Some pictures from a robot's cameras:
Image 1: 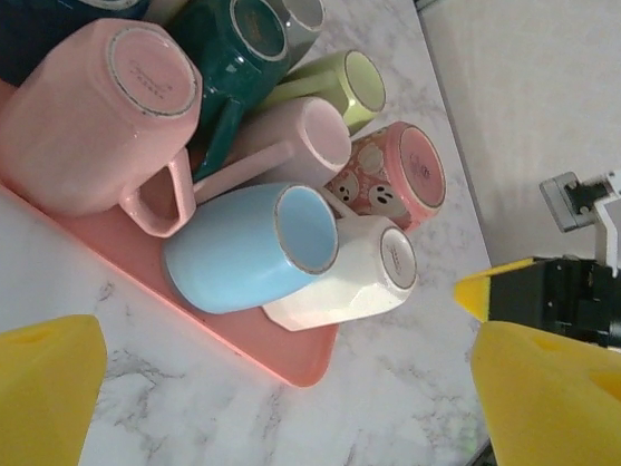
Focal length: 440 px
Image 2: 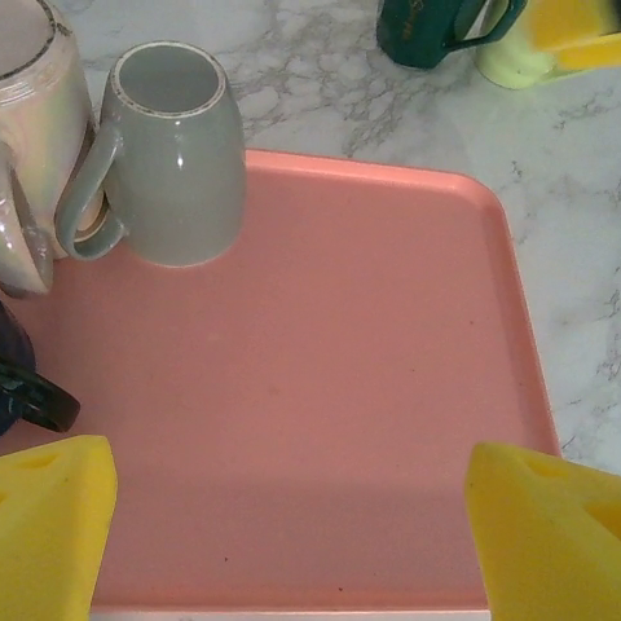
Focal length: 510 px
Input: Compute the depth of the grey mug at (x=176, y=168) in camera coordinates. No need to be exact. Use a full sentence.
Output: The camera is separated from the grey mug at (x=176, y=168) by 239 mm.
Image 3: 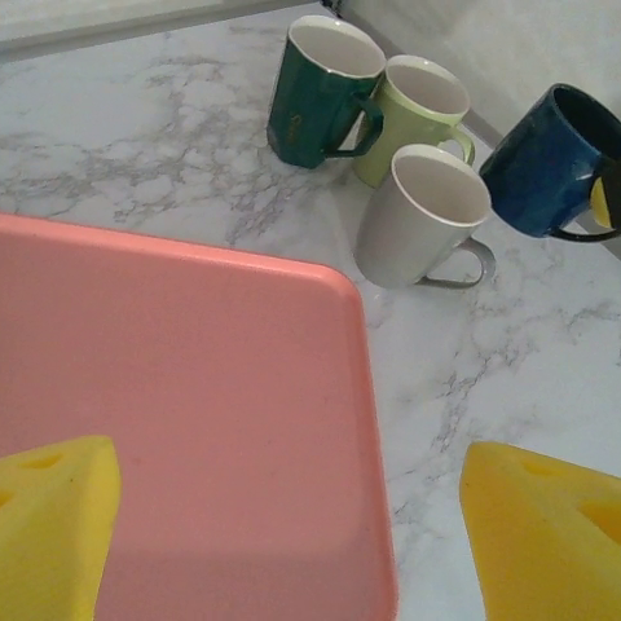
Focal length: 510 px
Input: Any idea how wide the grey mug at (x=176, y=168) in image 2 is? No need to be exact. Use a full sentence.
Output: The grey mug at (x=176, y=168) in image 2 measures 75 mm across.
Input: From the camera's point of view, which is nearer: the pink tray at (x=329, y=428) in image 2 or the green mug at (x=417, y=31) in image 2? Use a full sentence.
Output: Between the pink tray at (x=329, y=428) in image 2 and the green mug at (x=417, y=31) in image 2, the one that comes first in depth is the pink tray.
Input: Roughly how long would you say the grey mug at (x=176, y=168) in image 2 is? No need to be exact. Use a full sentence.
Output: The real-world length of the grey mug at (x=176, y=168) in image 2 comes to approximately 116 mm.
